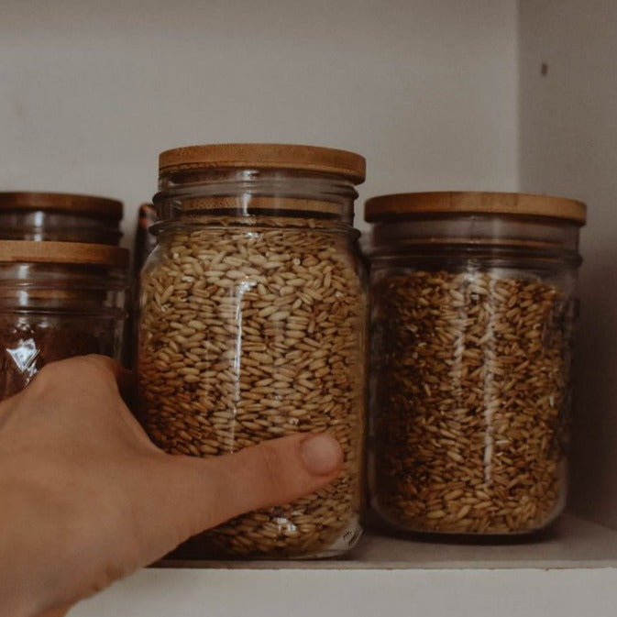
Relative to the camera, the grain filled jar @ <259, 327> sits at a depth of fifty-five centimetres.
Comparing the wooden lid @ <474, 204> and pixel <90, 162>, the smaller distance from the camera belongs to the wooden lid @ <474, 204>.
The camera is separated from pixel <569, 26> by seventy-three centimetres.
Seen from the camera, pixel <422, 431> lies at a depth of sixty-two centimetres.
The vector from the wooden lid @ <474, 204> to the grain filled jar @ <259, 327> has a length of twelve centimetres.
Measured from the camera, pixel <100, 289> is sixty-four centimetres away.
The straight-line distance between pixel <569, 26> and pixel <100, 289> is twenty-eight centimetres.
